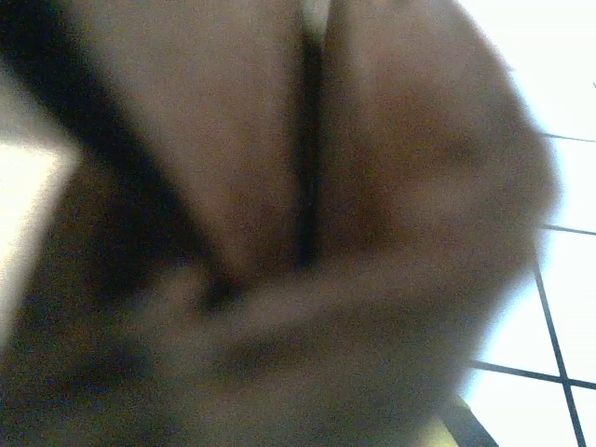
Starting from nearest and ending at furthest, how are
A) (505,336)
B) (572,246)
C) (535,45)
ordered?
1. (505,336)
2. (572,246)
3. (535,45)

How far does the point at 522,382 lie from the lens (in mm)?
177

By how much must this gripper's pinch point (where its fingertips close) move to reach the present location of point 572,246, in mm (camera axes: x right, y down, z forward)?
(170, -23, 135)

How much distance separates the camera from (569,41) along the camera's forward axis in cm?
36.0

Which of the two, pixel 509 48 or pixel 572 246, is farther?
pixel 509 48

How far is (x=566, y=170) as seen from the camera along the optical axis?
0.888ft

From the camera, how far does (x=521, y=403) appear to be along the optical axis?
0.561 feet

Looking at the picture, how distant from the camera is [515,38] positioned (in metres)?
0.36

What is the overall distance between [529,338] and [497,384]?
0.110 feet

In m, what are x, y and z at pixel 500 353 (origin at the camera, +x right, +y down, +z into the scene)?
(0.103, 0.064, 0.186)

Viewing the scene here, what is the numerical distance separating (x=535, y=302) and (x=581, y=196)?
0.10 m

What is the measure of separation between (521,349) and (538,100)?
24.7 centimetres

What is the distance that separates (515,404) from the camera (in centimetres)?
17.1

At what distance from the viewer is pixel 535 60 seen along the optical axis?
1.221 feet

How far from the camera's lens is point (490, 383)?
0.579ft

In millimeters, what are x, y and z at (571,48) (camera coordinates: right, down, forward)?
(273, -178, 364)

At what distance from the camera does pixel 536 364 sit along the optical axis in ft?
0.60

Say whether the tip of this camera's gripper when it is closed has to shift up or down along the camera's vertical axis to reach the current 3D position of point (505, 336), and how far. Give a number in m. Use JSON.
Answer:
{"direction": "down", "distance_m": 0.023}

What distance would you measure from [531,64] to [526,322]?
297mm

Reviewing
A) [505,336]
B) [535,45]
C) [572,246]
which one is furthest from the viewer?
[535,45]

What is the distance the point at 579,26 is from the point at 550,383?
35.1 centimetres

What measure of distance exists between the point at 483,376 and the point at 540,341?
0.04 metres

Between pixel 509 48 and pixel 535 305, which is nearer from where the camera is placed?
pixel 535 305

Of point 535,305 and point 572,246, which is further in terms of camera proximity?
point 572,246

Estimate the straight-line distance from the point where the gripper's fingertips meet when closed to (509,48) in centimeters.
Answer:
41.4

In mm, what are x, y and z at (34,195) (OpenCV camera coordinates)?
(-176, -22, 244)
